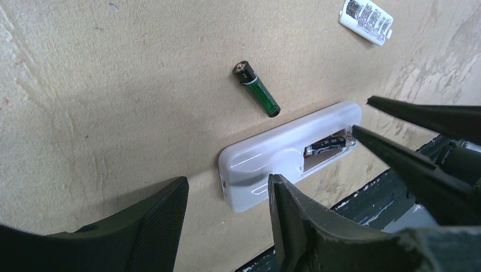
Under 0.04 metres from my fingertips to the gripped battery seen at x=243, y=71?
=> No
